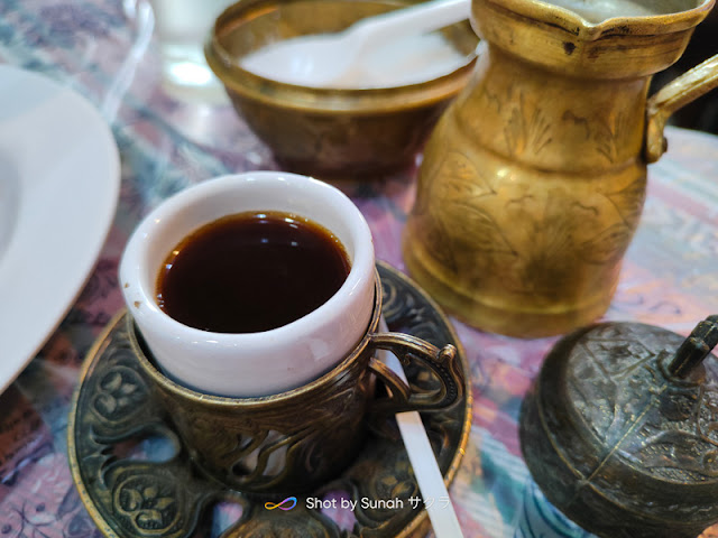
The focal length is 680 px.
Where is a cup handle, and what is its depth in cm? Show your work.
Location: (402, 388)
Opposite edges: (369, 361), (462, 389)
Size in pixels = sqrt((462 - 369)^2 + (389 - 361)^2) = 97 px
True size ≈ 2.4 cm
Depth = focal length * true size / size in pixels = 680 * 2.4 / 97 = 16.8 cm
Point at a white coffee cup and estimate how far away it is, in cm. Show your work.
Location: (250, 349)
Opposite edges: (129, 308), (374, 268)
Size in pixels = sqrt((374 - 129)^2 + (308 - 268)^2) = 248 px
True size ≈ 5.7 cm
Depth = focal length * true size / size in pixels = 680 * 5.7 / 248 = 15.6 cm
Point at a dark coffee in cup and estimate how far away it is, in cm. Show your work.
Location: (250, 272)
Opposite edges: (156, 290), (347, 254)
Size in pixels = sqrt((347 - 156)^2 + (290 - 254)^2) = 194 px
True size ≈ 5.2 cm
Depth = focal length * true size / size in pixels = 680 * 5.2 / 194 = 18.2 cm
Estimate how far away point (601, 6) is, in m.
0.202
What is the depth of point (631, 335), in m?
0.186
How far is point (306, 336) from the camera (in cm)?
14.9
